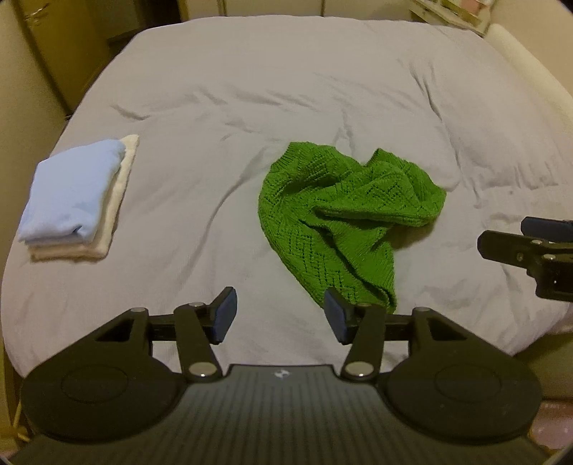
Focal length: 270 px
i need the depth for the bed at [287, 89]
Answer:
20.8 in
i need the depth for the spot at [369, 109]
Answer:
20.9 in
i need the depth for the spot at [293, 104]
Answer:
20.3 in
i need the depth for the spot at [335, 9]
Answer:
54.3 in
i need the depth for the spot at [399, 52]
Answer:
26.0 in
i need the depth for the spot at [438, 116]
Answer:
21.2 in
